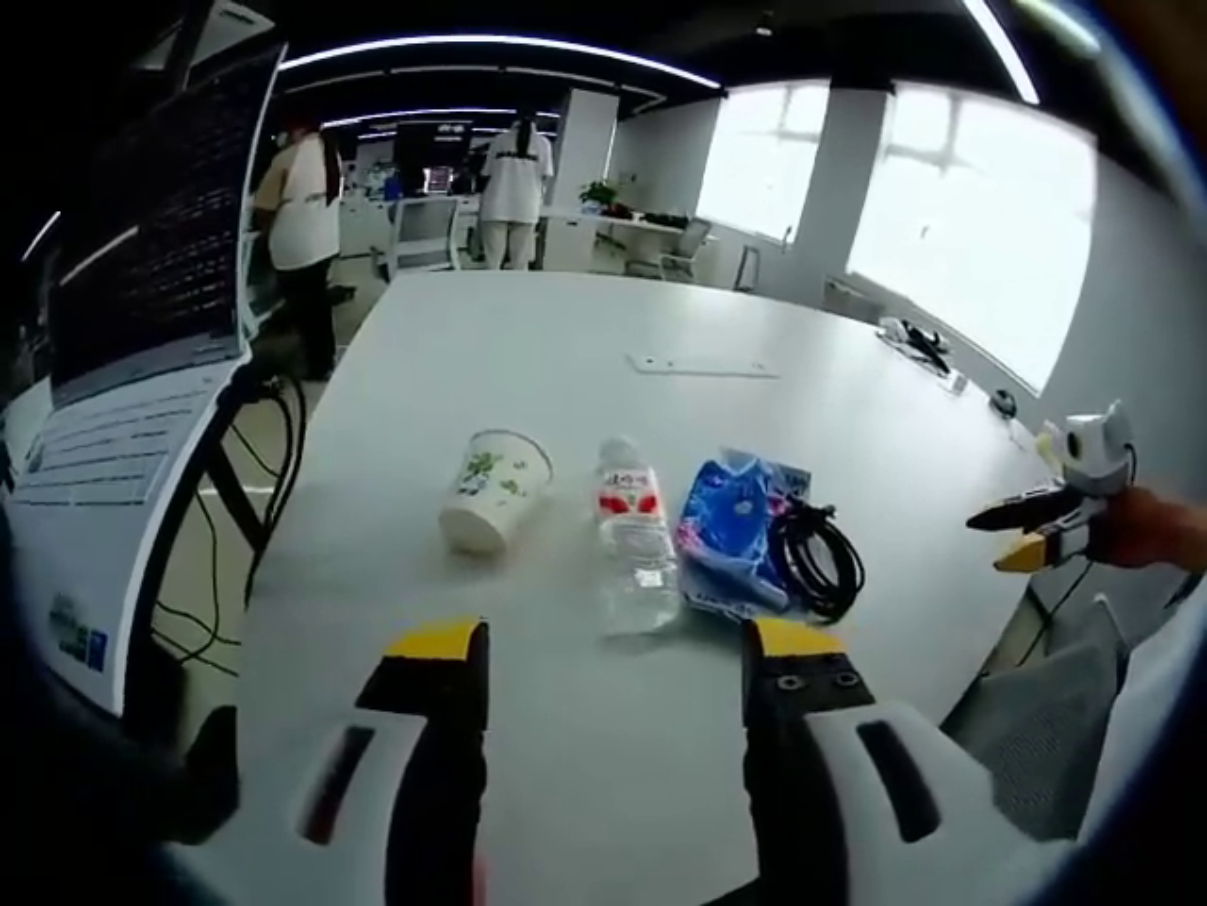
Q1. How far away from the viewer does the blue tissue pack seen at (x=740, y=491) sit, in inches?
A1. 13.9

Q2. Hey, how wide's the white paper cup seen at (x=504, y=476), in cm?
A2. 5.8

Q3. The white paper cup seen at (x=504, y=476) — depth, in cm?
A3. 27.0

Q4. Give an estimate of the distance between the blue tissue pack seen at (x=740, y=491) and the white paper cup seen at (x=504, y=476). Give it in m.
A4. 0.210

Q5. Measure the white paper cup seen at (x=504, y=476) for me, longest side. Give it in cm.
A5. 9.4

